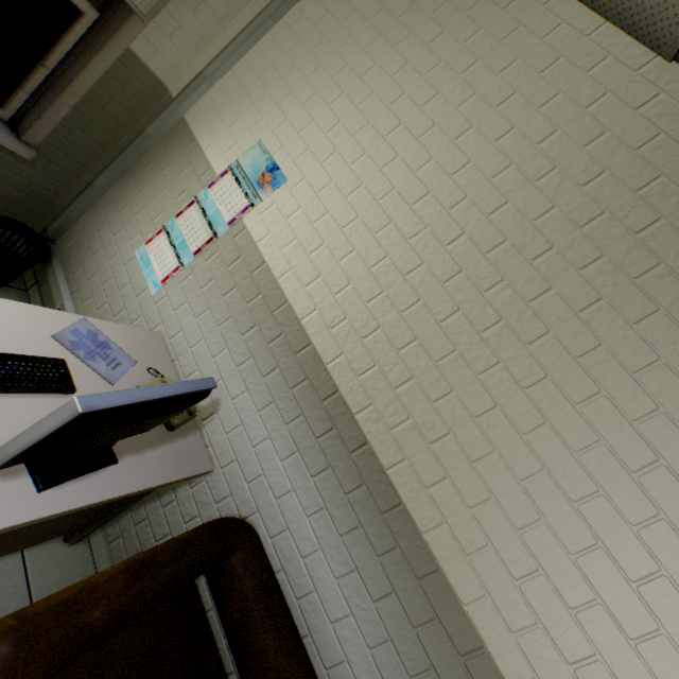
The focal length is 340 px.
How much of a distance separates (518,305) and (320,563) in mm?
1280

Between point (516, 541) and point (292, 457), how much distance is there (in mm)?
891

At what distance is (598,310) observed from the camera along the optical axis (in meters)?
1.18

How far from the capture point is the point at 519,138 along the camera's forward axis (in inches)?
54.0

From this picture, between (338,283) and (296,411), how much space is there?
1.99ft

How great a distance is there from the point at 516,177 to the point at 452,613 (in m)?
1.64

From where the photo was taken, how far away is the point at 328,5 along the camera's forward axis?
1844mm

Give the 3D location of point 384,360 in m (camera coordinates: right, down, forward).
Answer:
(0.19, 0.09, 1.42)

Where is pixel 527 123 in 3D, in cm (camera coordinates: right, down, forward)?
(76, -87, 137)

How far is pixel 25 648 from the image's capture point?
0.73m

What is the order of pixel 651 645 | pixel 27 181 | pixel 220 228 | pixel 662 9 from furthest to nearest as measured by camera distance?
1. pixel 27 181
2. pixel 220 228
3. pixel 662 9
4. pixel 651 645

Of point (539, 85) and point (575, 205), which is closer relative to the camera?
point (575, 205)

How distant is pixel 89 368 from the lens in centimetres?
137

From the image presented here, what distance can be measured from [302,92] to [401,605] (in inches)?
94.2

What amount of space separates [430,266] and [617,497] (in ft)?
3.31

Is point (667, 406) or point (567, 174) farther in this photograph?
point (567, 174)

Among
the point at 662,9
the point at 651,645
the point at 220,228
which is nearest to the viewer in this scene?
the point at 651,645

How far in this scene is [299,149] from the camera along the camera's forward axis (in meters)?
1.75

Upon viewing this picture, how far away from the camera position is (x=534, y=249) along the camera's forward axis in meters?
1.29

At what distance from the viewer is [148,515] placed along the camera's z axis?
1711 millimetres

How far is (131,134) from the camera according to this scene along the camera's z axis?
2268 mm

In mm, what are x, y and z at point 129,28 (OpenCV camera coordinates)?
(-1161, -1726, 1882)

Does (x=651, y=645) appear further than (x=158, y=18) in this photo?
No
